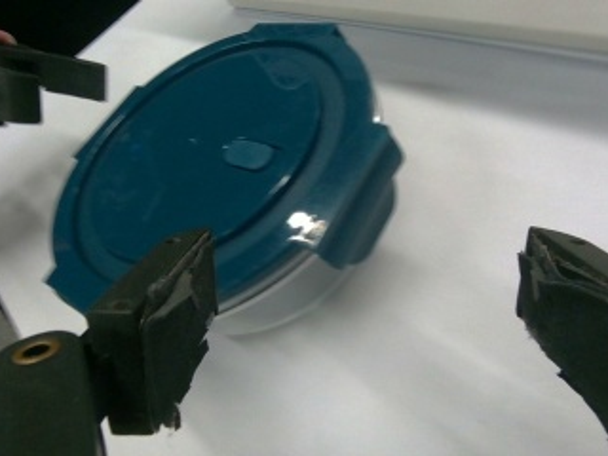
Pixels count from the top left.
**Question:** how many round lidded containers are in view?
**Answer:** Just one

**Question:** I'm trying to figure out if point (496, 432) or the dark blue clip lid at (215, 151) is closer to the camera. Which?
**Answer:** point (496, 432)

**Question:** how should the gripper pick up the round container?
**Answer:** Grip it gently around its sides and avoid pulling on the lid's clips.

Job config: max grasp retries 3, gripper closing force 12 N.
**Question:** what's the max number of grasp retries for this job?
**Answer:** The max is 3 grasp retries.

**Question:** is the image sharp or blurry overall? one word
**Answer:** Blurry

